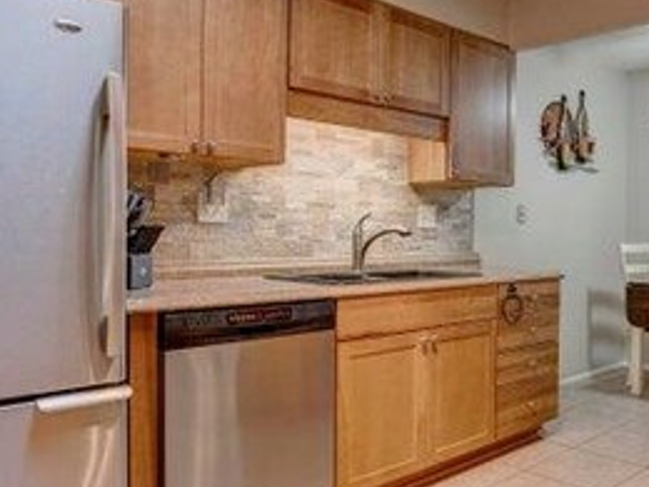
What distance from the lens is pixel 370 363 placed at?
2.57m

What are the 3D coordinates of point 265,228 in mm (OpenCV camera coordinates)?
(-220, -67, 2984)

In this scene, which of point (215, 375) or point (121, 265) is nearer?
point (121, 265)

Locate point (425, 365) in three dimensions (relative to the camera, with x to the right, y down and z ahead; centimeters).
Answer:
(45, 53, 273)

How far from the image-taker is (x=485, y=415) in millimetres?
2952

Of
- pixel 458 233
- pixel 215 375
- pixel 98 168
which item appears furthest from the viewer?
pixel 458 233

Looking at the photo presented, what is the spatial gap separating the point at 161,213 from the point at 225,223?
26cm

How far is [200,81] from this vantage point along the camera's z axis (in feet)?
8.20

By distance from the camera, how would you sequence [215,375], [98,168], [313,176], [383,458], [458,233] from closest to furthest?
[98,168] → [215,375] → [383,458] → [313,176] → [458,233]

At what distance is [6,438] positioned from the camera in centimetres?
174

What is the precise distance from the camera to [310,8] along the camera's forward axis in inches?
109

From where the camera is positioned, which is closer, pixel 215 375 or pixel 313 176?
pixel 215 375

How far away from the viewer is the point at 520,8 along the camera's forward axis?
3.56 metres

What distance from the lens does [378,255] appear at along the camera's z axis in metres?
3.37

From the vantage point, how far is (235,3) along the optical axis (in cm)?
258

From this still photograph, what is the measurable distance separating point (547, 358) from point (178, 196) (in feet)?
6.51

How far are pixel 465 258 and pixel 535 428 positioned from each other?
1063mm

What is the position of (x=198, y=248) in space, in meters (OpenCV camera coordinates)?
(-0.46, 0.02, 2.81)

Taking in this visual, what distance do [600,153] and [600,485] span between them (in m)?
2.82

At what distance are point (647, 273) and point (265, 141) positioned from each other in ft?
10.4

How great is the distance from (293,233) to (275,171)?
0.97 feet

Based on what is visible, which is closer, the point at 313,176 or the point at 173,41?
the point at 173,41

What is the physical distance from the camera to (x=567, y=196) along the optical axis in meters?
4.36
